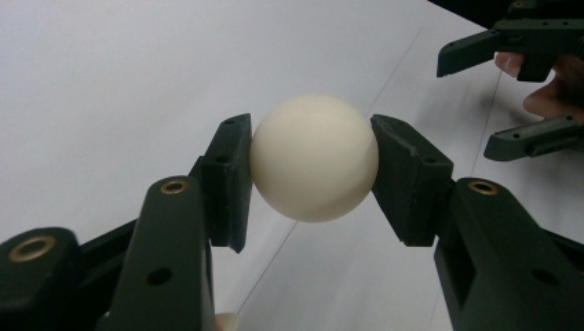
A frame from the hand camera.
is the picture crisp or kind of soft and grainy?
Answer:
kind of soft and grainy
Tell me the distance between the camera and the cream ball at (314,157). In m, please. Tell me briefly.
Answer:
Maybe 0.089 m.
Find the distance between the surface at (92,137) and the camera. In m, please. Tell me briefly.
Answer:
Depth: 0.183 m.
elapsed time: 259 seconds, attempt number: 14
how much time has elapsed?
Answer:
259 seconds have elapsed.
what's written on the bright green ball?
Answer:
the ball isn't green, it's a plain cream-white color with no visible writing.
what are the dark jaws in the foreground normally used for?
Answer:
they're used for gripping and holding things.
